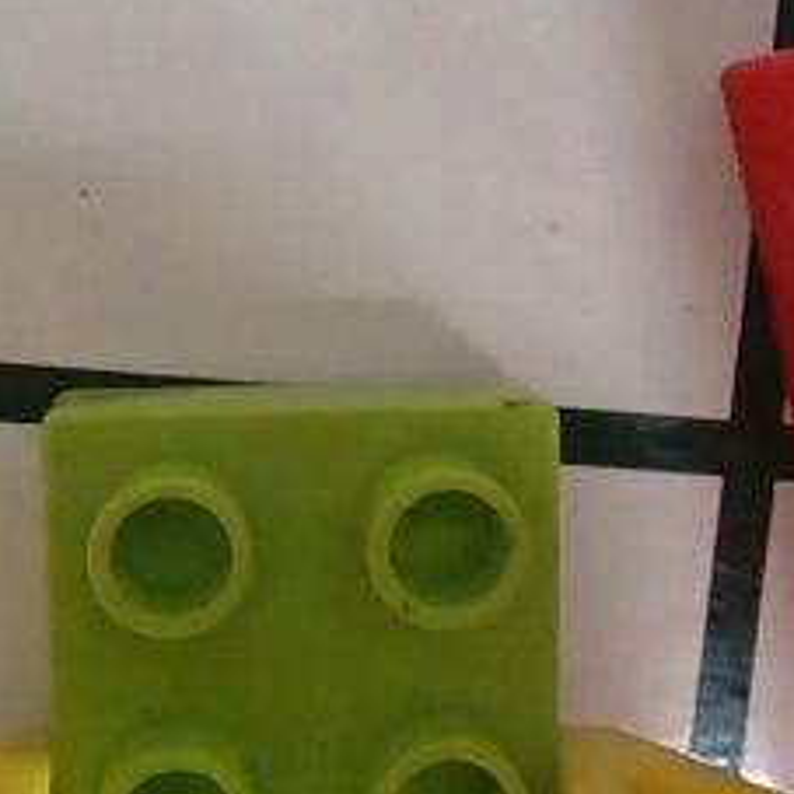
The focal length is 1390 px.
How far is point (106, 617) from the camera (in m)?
0.080
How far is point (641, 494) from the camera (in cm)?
9.5
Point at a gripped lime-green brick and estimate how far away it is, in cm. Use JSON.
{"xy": [299, 582], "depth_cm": 8.0}
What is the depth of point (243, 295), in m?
0.092
